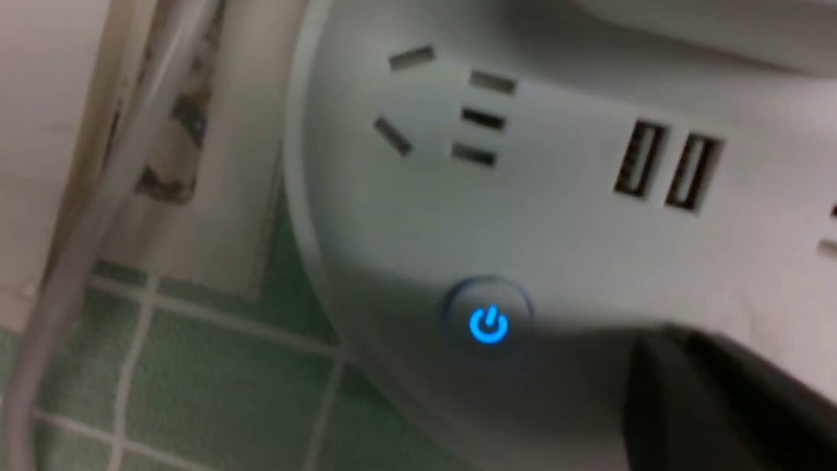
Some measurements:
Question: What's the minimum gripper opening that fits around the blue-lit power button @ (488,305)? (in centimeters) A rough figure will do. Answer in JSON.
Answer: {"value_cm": 2}

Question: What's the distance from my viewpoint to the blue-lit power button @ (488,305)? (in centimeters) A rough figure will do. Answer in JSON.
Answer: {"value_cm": 14}

